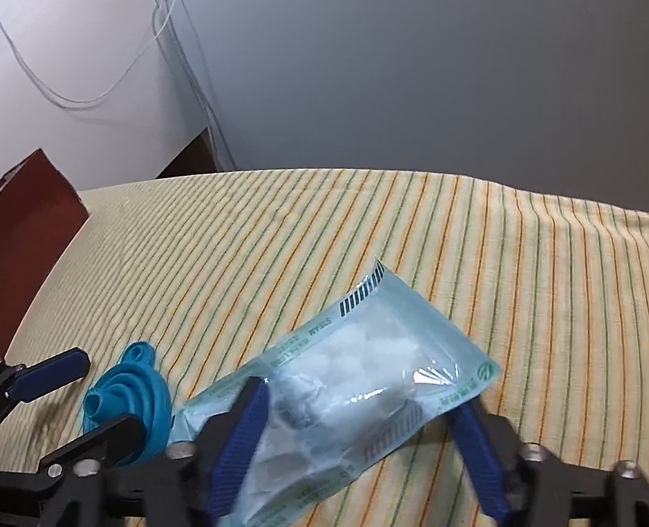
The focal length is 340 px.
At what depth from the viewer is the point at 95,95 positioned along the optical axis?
1.404 ft

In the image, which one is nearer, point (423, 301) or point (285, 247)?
point (423, 301)

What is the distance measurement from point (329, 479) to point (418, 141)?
557 mm

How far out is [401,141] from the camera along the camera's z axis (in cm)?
56.9

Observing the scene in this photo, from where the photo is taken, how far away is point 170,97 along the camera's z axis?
1.896ft

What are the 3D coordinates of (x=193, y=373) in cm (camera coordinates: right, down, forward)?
(-6.4, 5.1, 15.1)

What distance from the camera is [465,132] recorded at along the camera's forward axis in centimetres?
50.1

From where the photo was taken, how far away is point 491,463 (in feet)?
0.21

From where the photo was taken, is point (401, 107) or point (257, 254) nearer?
point (257, 254)

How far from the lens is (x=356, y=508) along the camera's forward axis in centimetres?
9.6

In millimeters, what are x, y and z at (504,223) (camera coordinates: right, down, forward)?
(92, -23, 161)

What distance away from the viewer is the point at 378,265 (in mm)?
144

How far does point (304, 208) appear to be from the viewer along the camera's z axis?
0.20 m

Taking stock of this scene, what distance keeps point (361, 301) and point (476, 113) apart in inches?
18.51

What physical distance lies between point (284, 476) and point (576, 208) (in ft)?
0.66

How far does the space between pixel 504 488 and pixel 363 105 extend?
580 millimetres

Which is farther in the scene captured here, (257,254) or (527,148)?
(527,148)
